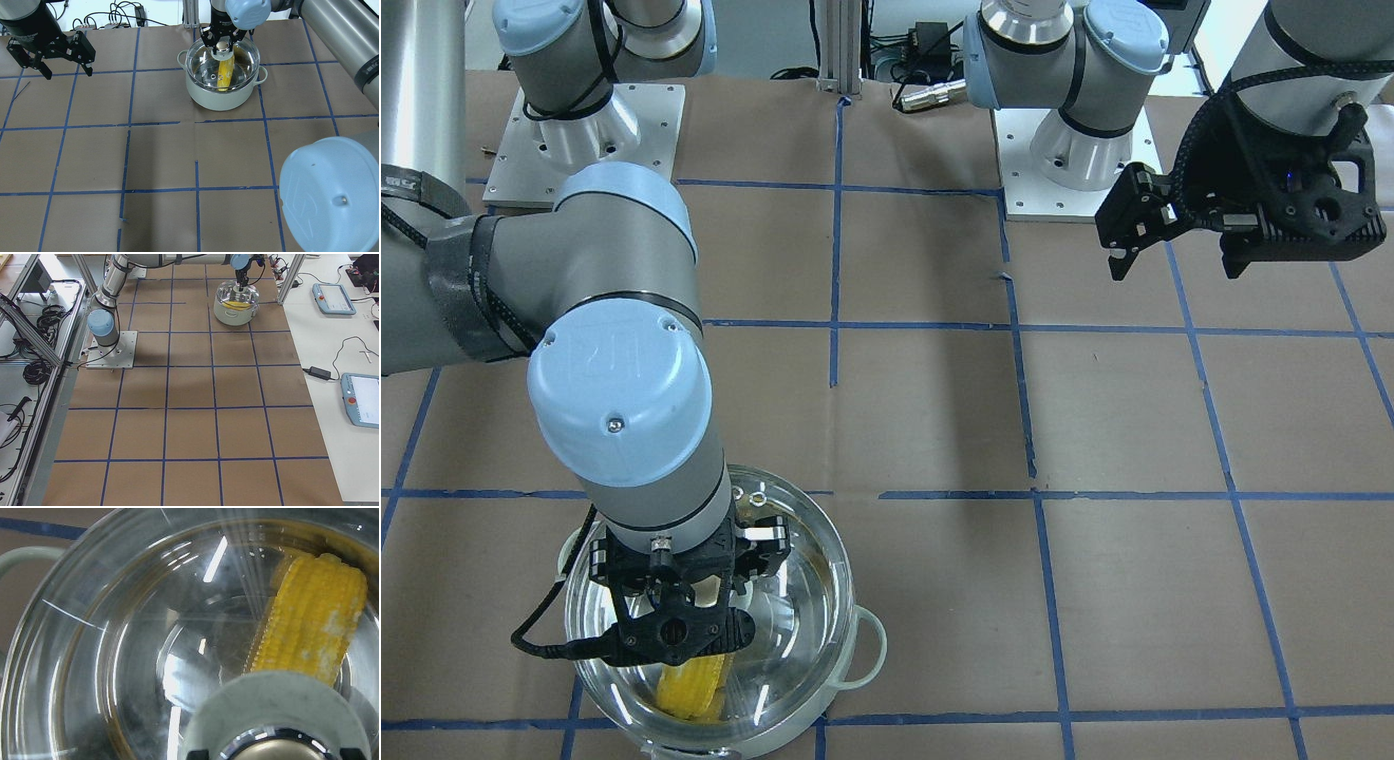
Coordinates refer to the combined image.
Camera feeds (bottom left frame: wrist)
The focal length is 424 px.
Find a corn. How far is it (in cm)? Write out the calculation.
Pixel: (314, 619)
Endpoints: (270, 605), (352, 637)
Span in pixels = √((352 - 270)² + (637 - 605)²) = 88 px
True span ≈ 5.2 cm
Distance = focal length × true span / span in pixels = 424 × 5.2 / 88 = 25.1 cm
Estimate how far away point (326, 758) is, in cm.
14.4
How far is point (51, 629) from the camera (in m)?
0.20
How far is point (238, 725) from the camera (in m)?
0.17
